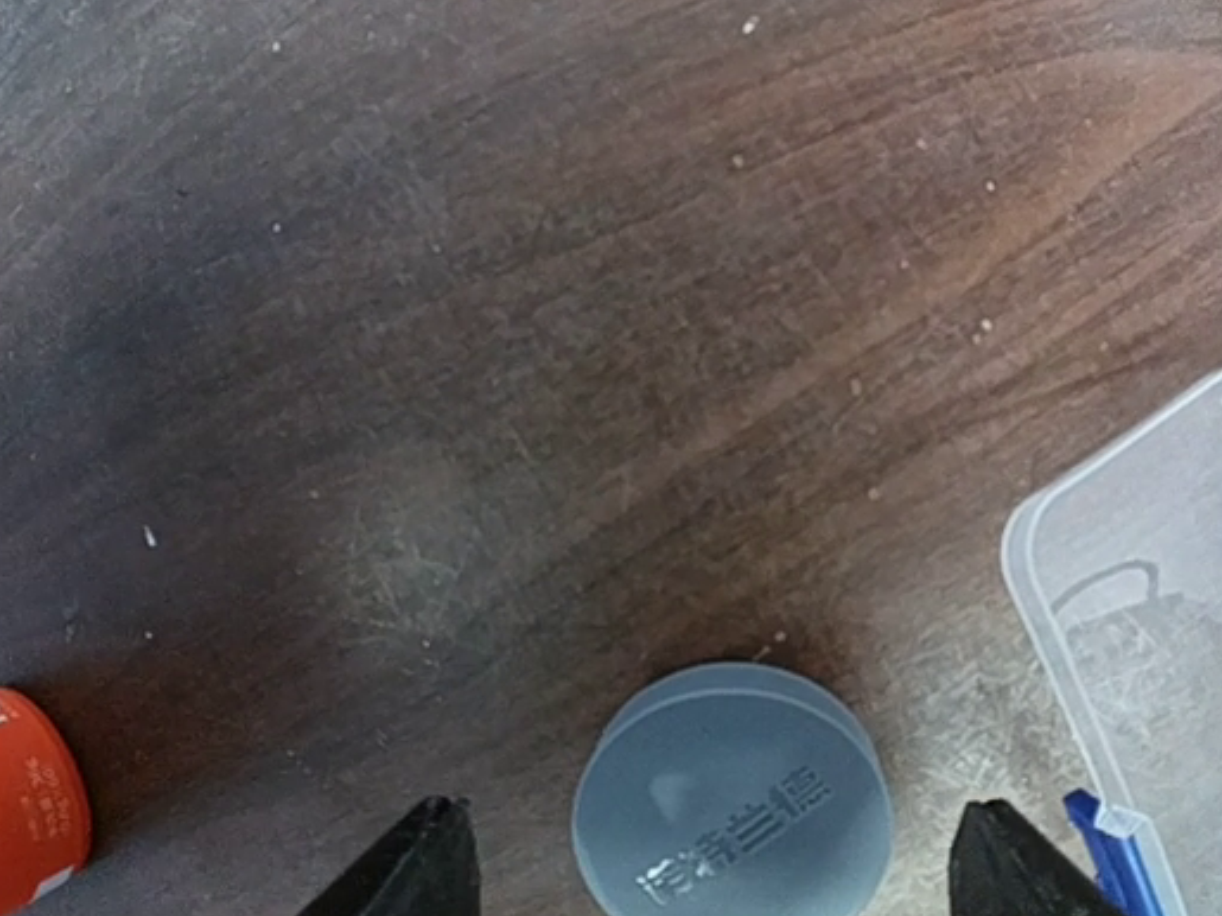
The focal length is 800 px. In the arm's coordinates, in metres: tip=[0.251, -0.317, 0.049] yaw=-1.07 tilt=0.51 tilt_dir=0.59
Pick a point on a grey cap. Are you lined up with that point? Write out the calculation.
Grey cap: at (729, 800)
Spot straight below the gripper: (722, 793)
Gap right in the image: about 0.000 m
Gap up in the image: about -0.001 m
Image right, in the arm's axes = (cos(yaw), sin(yaw)) = (cos(-1.07), sin(-1.07)) = (0.480, -0.877)
Image up, in the arm's axes = (-sin(yaw), cos(yaw)) = (0.877, 0.480)
Move = gap right * image right + gap up * image up = 0.000 * (0.480, -0.877) + (-0.001) * (0.877, 0.480) = (-0.001, 0.000) m
New position = tip + move = (0.251, -0.317) + (-0.001, 0.000) = (0.250, -0.317) m
Length of the move = sqrt((-0.001)^2 + 0.000^2) = 0.001 m
Lined up (within 0.02 m)? 0.001 < 0.02, so yes
